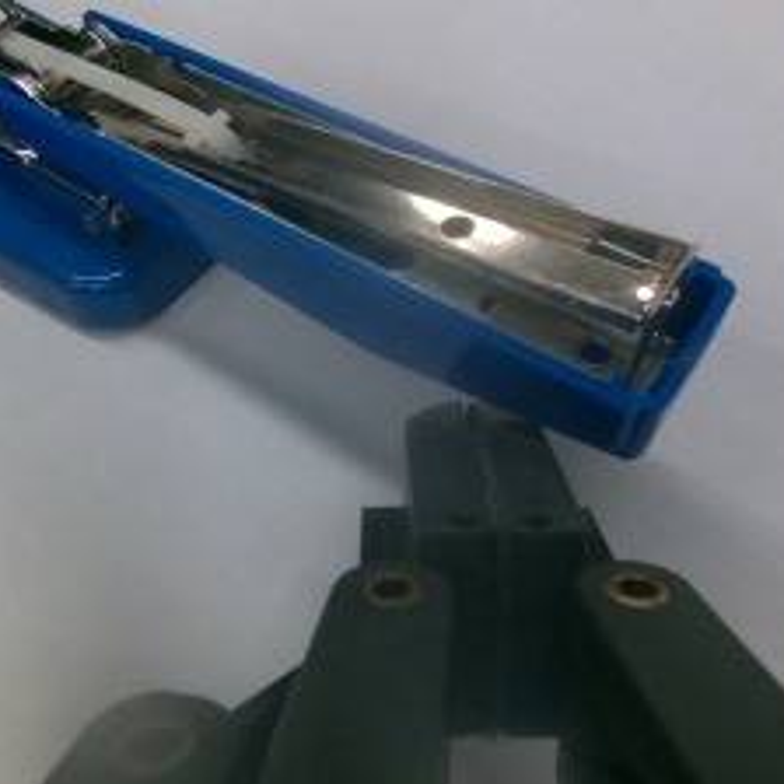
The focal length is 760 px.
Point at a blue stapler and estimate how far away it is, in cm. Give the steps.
Location: (92, 159)
Opposite edges: (142, 320), (239, 72)
Size in pixels = sqrt((239 - 142)^2 + (320 - 72)^2) = 266 px
True size ≈ 4.3 cm
Distance from the camera = focal length * true size / size in pixels = 760 * 4.3 / 266 = 12.3 cm
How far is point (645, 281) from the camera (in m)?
0.083
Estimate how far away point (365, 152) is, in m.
0.103
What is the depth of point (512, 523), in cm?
7.4
